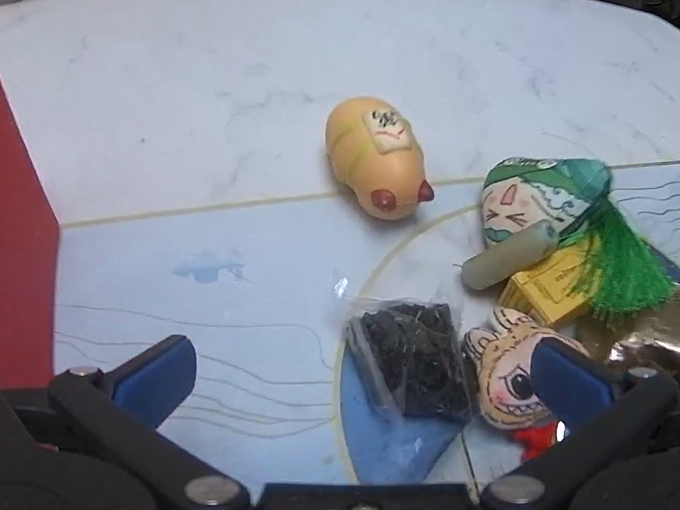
**Question:** If this photo were rotated 180 degrees, which would then sit nearer the bottom edge, the green-tasselled face pouch at <545, 198> or the grinning face charm at <506, 381>?
A: the green-tasselled face pouch B: the grinning face charm
**Answer:** A

**Question:** A person facing the same way as the camera: which side of the green-tasselled face pouch at <545, 198> is the tan hamster toy at <374, 166> on for them, left or right?
A: left B: right
**Answer:** A

**Question:** Taking error as where the robot ended minus where it should be, in image x increasing rightward: if it should be at the tan hamster toy at <374, 166> but ended at the green-tasselled face pouch at <545, 198>, is the error negative or positive?
A: positive B: negative
**Answer:** A

**Question:** With 12 o'clock as straight ahead, which is closer to the direction of the grinning face charm at <506, 381> for a viewer at the camera looking where it looks: 9 o'clock or 3 o'clock?
A: 3 o'clock B: 9 o'clock
**Answer:** A

**Question:** Would the test x < width / 2 evaluate to true for the grinning face charm at <506, 381>?
A: yes B: no
**Answer:** B

